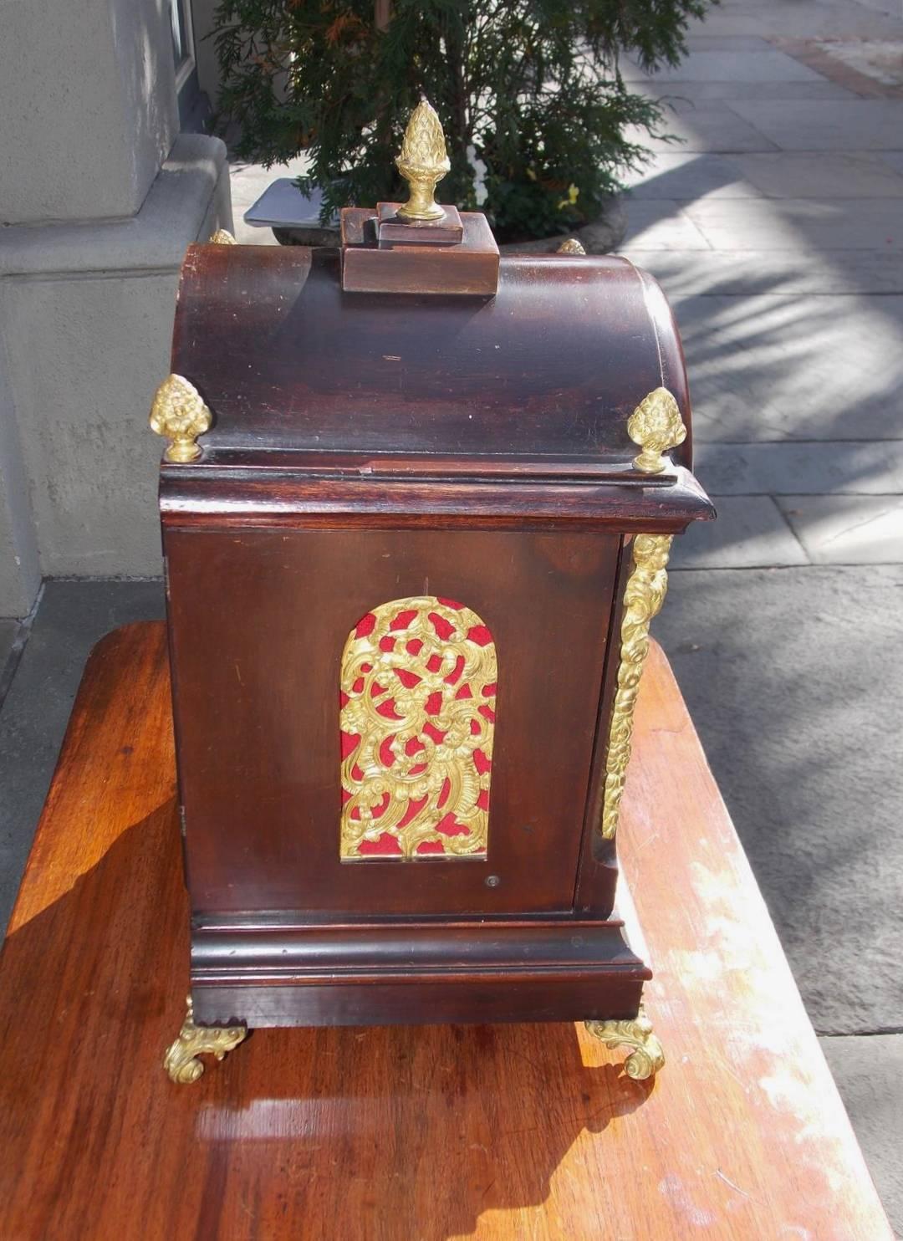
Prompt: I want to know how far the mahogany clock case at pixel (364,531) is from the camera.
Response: 113.4 cm

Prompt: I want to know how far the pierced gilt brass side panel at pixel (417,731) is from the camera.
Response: 121.2 cm

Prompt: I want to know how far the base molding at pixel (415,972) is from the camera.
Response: 127.0 cm

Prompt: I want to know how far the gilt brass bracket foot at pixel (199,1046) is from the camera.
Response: 126.1 cm

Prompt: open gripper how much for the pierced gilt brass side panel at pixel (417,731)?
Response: 9.3 cm

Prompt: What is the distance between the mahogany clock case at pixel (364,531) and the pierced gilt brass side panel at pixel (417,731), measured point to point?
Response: 14.6 cm

